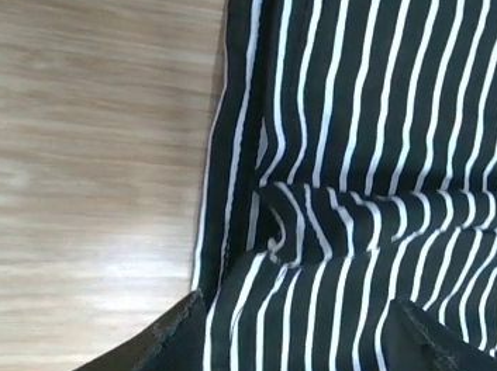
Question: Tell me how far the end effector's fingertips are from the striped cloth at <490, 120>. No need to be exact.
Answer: 10 cm

